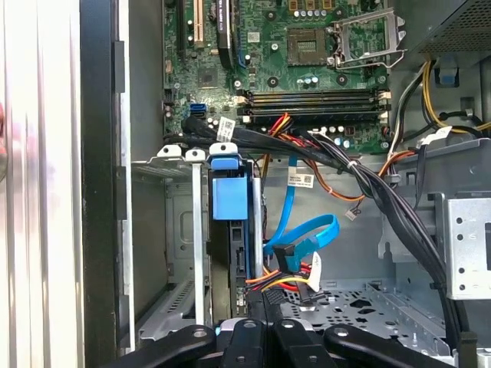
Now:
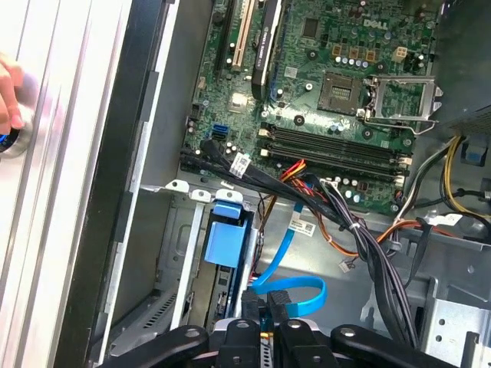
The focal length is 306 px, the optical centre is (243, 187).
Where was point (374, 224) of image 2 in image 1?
[369, 165]
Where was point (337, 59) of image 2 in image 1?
[296, 13]
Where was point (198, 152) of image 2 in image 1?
[181, 134]
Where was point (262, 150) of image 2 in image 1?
[244, 117]
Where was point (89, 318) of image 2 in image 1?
[110, 302]
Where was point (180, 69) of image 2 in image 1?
[144, 51]
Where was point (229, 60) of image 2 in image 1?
[190, 38]
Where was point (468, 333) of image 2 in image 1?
[486, 224]
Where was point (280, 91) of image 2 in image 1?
[248, 57]
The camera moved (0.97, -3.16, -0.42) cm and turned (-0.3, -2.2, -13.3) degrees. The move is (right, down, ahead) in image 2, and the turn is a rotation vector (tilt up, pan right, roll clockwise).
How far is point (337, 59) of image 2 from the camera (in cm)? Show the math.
In image 1: (296, 13)
Lens distortion: small
Without the rotation = (296, 13) rotated by (0.3, 2.2, 13.3) degrees = (348, 28)
Shift in y = 28 - 59 = -31 px
Pixels from centre = 28 - 187 = -159 px
Depth = (focal length × move down - pixels from centre × move ahead) / shift = (306 × (-3.16) - (-159) × (-0.42)) / (-31) = (-966.96 - 66.78) / (-31) = -1033.74 / (-31) = 33.3 cm
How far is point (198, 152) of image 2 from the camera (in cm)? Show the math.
In image 1: (181, 134)
Lens distortion: small
Without the rotation = (181, 134) rotated by (0.3, 2.2, 13.3) degrees = (207, 121)
Shift in y = 121 - 152 = -31 px
Pixels from centre = 121 - 187 = -66 px
Depth = (focal length × move down - pixels from centre × move ahead) / shift = (306 × (-3.16) - (-66) × (-0.42)) / (-31) = (-966.96 - 27.72) / (-31) = -994.68 / (-31) = 32.1 cm
